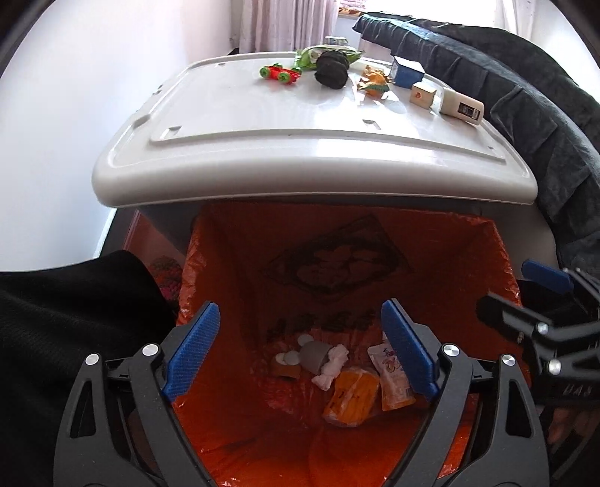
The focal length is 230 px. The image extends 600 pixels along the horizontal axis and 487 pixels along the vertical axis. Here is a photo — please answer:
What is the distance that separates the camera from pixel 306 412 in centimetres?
34.3

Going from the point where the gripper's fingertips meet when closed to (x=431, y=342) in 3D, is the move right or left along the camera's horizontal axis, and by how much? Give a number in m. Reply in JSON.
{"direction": "right", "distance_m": 0.051}

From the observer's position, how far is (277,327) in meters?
0.403

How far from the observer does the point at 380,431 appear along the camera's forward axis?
0.951 feet

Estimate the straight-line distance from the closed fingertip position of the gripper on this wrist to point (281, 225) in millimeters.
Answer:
122

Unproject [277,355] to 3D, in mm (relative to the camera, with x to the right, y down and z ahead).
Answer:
(-45, 206, 387)

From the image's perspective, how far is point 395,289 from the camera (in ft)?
1.198

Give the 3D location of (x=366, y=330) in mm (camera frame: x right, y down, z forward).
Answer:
(131, 177, 432)

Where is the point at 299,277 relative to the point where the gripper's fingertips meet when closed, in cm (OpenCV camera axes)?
(-0.4, 1.2, 18.8)

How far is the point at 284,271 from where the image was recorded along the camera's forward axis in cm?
30.6

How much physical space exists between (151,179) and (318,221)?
169 millimetres

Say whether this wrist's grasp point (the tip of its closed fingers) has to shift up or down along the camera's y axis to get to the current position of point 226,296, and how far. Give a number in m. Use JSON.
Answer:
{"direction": "down", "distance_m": 0.025}

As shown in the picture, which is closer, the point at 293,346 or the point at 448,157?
the point at 448,157

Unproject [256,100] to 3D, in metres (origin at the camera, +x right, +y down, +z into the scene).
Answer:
(-0.058, -0.183, 0.251)

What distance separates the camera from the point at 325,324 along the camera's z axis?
1.410 feet

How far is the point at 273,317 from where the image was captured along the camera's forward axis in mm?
391

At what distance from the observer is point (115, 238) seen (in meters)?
0.447

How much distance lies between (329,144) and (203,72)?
0.355 metres

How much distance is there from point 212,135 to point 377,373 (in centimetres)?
46.6

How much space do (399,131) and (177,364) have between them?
0.935 ft

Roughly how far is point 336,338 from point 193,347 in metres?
0.385

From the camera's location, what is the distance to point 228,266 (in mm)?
252

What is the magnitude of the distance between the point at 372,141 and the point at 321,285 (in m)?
0.217

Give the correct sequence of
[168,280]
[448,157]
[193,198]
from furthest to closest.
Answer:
[168,280], [448,157], [193,198]

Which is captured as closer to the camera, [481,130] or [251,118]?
[251,118]

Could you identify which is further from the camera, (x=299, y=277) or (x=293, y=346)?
(x=293, y=346)

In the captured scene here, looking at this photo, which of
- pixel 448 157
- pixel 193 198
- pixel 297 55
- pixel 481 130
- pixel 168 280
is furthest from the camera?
pixel 168 280
